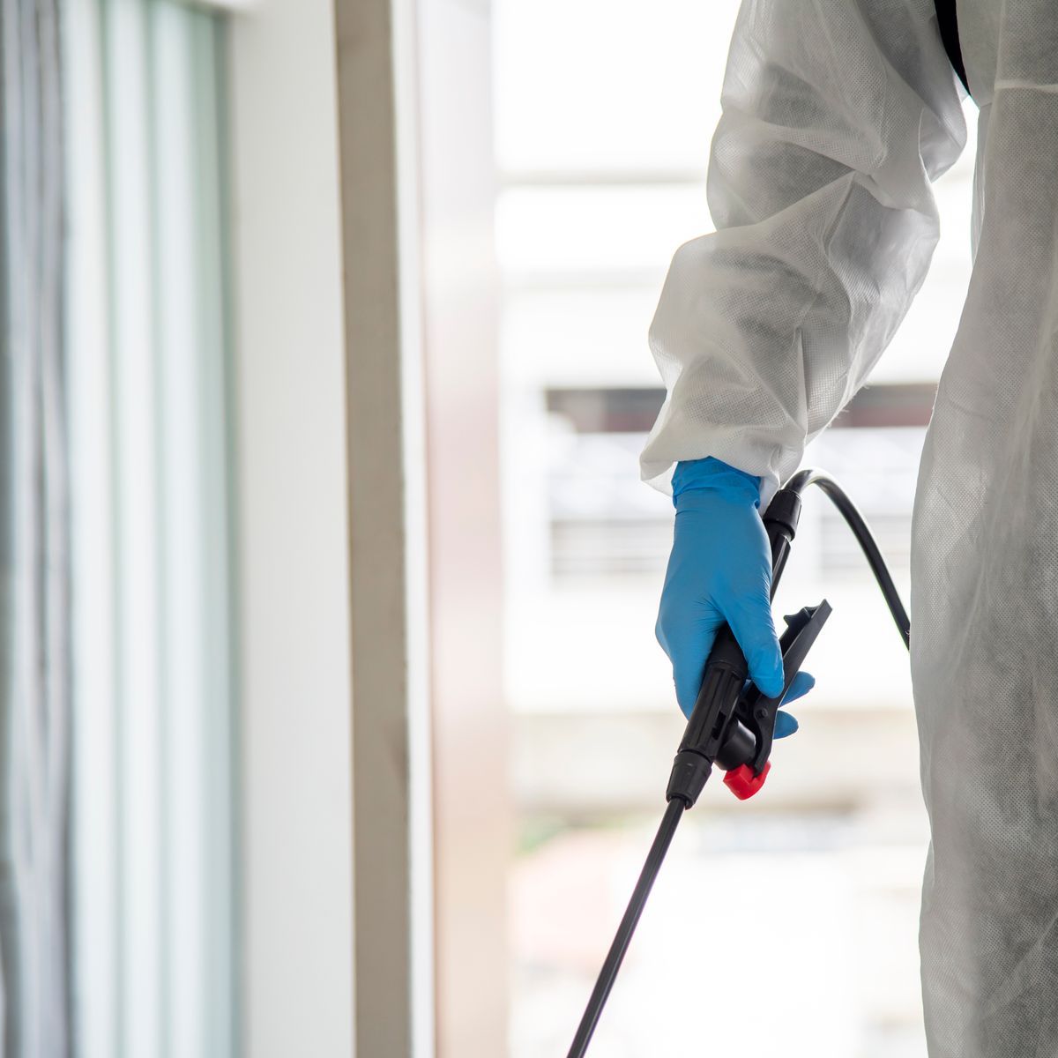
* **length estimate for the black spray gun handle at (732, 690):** 0.184 metres
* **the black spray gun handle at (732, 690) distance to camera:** 0.744 metres
